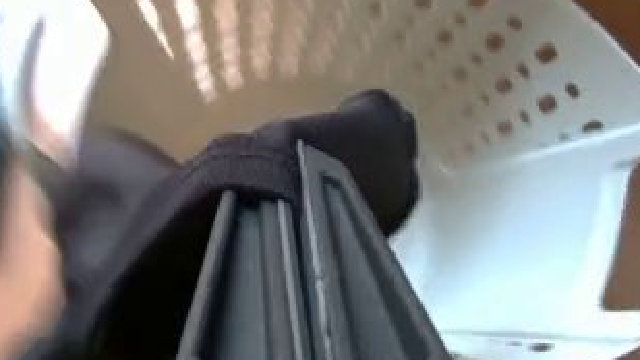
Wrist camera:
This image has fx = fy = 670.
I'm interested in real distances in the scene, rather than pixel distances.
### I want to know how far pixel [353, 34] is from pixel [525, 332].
11.9 inches

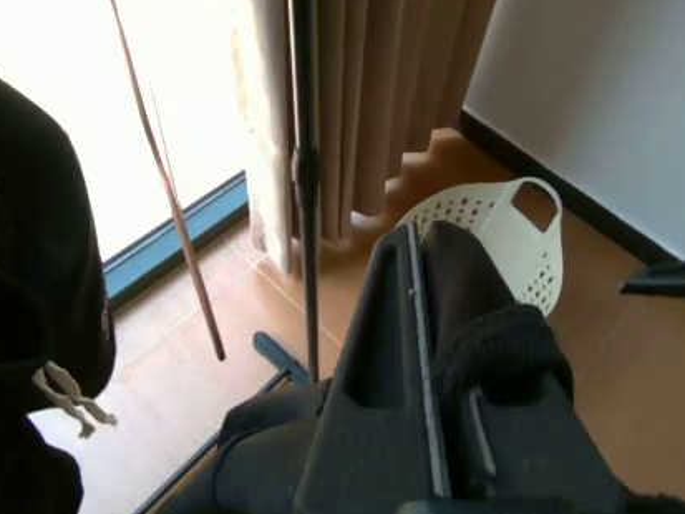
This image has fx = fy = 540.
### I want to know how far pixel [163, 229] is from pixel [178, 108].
12.8 inches

